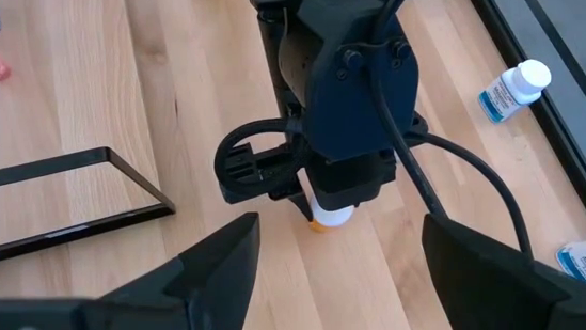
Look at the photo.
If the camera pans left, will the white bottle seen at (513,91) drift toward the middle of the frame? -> no
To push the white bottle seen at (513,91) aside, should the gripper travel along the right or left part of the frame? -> right
